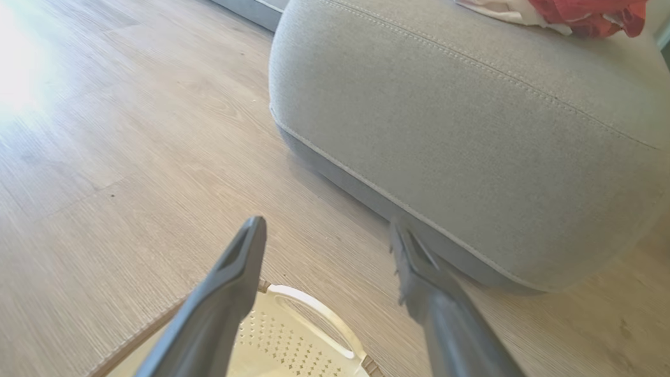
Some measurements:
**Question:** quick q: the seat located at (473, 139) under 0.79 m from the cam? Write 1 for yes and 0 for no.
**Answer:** 1

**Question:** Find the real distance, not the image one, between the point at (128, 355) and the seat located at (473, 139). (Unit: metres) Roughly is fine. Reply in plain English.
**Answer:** Straight-line distance, the point at (128, 355) to the seat located at (473, 139): 0.41 m.

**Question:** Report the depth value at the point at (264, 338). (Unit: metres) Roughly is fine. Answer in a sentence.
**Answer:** The camera is separated from the point at (264, 338) by 0.38 m.

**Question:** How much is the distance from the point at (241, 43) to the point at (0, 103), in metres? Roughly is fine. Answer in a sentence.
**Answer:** The distance of the point at (241, 43) from the point at (0, 103) is about 0.64 m.

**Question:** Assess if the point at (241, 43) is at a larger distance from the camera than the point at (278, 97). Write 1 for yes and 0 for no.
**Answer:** 1

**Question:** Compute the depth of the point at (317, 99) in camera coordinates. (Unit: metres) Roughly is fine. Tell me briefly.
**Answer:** The point at (317, 99) sits 0.48 m from the camera.

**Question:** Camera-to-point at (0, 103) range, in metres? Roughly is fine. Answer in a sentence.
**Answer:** From where the picture was taken, the point at (0, 103) is about 0.65 m away.

